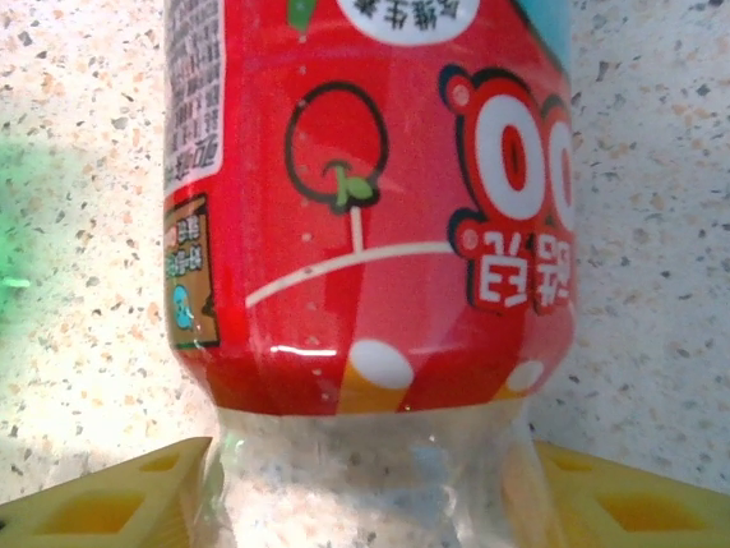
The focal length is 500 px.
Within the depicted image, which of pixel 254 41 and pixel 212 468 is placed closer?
pixel 254 41

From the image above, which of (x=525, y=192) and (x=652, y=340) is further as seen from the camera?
(x=652, y=340)

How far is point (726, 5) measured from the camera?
112 mm

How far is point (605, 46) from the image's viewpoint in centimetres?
11.5

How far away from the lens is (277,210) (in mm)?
63

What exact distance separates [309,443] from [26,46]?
0.135 metres

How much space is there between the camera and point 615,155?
113 mm

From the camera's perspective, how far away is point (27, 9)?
0.140 m

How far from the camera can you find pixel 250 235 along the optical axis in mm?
64

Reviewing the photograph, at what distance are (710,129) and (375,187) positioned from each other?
92 millimetres

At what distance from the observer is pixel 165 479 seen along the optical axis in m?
0.073

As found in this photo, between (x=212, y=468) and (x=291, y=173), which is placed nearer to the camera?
(x=291, y=173)

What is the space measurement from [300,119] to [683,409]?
10.1 centimetres

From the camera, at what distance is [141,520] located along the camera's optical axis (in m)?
0.062

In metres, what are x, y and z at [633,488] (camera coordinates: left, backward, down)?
(-0.038, -0.071, 0.031)

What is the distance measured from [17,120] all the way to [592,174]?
0.153m

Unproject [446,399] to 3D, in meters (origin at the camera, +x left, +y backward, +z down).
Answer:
(-0.011, -0.065, 0.016)

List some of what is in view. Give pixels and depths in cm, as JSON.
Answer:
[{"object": "red cartoon label", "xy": [370, 161], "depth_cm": 6.2}]
